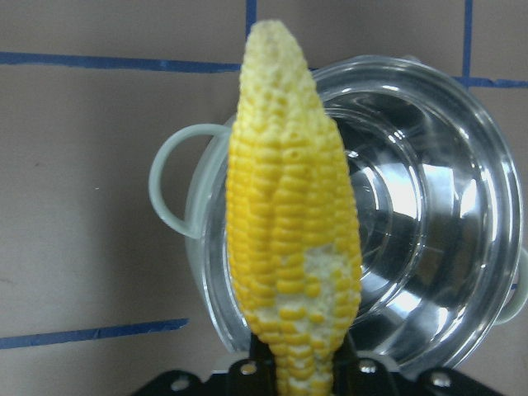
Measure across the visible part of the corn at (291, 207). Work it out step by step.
Actual size ≈ 3.9 cm
Endpoints: (227, 213), (354, 203)
Size in the image = sqrt((354 - 227)^2 + (213 - 203)^2) = 127 px
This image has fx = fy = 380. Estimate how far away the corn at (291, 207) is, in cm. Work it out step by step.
Depth = focal length * actual size / size in the image = 380 * 3.9 / 127 = 11.7 cm
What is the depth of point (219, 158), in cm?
23.3
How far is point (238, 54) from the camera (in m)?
0.352
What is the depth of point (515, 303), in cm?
31.1
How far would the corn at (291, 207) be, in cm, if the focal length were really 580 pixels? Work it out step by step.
Depth = focal length * actual size / size in the image = 580 * 3.9 / 127 = 17.8 cm
